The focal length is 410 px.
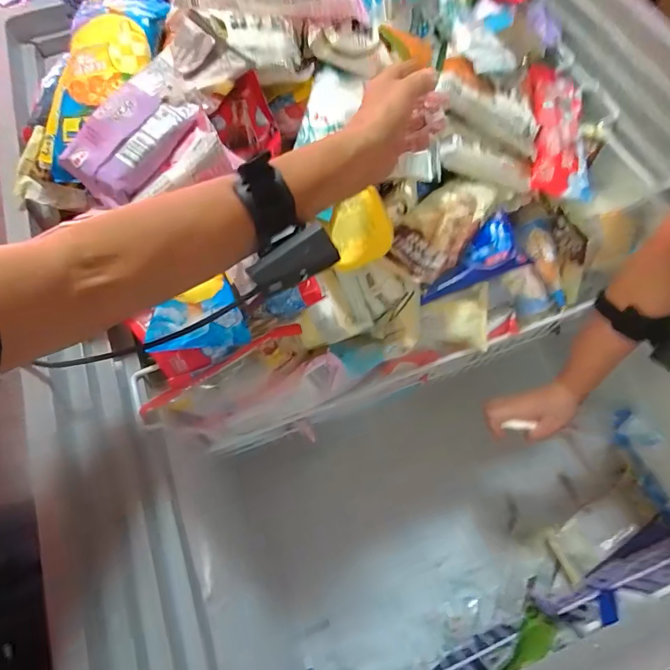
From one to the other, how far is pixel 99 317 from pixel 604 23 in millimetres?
608

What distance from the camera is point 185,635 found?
36.2cm

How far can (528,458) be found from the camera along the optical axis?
0.727 meters

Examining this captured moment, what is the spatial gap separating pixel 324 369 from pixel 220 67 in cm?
31.6

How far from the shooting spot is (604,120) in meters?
0.519

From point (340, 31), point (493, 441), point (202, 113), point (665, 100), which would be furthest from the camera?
point (493, 441)

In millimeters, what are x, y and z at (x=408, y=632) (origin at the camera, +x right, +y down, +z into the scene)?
(117, 477, 664)

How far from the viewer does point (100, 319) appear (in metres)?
0.272

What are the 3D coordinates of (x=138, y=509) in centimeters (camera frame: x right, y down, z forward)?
(-18.6, 16.5, 39.2)

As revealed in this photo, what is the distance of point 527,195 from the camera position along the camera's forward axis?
0.528 m

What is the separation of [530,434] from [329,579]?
41.4 cm

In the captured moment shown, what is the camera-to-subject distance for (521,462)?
73.2cm

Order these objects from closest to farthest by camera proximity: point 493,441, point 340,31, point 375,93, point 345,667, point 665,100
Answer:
point 375,93 → point 340,31 → point 665,100 → point 345,667 → point 493,441

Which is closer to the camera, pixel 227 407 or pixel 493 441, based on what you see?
pixel 227 407

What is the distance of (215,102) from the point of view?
382 millimetres

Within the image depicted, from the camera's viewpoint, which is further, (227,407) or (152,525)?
(227,407)

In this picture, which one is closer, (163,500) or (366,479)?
(163,500)

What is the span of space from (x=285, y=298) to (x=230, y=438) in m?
0.182

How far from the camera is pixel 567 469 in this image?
70.1 cm

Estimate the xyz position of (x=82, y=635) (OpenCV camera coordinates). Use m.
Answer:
(-0.209, 0.248, 0.343)

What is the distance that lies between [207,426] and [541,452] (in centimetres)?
57.1

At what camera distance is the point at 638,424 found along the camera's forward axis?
0.631 metres

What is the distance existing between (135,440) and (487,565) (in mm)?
609
